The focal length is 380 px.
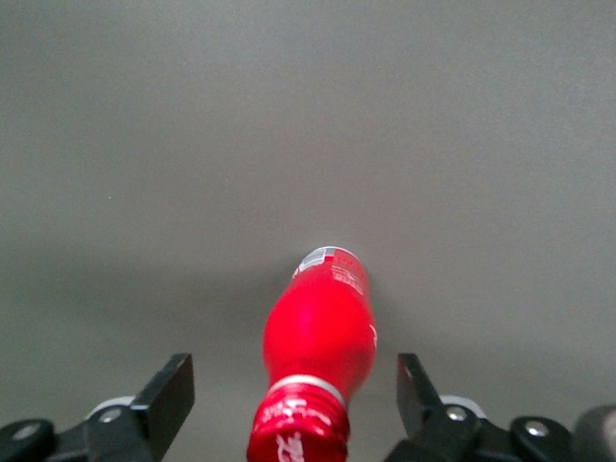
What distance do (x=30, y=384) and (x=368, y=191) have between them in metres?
0.308

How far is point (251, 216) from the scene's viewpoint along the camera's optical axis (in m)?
0.276

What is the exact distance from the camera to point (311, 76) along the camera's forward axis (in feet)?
0.859

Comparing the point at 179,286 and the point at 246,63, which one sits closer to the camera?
the point at 246,63

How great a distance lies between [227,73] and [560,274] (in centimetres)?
27.4

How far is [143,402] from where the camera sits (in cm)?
11.0

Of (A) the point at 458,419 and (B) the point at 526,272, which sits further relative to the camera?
(B) the point at 526,272

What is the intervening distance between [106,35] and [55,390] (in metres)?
0.275

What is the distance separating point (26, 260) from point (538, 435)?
34.0 centimetres

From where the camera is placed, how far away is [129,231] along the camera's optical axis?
284 millimetres

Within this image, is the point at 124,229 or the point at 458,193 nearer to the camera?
the point at 458,193

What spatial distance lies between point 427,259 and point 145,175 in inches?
8.39

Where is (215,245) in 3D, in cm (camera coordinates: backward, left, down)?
(-28.1, 6.8, 1.1)

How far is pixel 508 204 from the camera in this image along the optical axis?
0.262 metres

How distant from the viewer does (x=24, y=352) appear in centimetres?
30.2

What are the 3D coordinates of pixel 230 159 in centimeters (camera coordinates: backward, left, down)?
(-27.3, 5.5, -5.1)

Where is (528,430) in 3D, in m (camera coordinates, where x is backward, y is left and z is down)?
(-0.089, -0.053, 0.048)

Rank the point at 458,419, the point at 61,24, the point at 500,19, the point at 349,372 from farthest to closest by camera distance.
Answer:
1. the point at 61,24
2. the point at 500,19
3. the point at 349,372
4. the point at 458,419

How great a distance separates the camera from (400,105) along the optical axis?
0.260 metres

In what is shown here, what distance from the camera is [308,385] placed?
11.6 centimetres

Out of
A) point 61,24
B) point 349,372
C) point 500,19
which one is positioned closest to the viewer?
point 349,372

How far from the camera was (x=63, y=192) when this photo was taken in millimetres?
284

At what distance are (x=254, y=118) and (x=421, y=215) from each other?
0.445ft
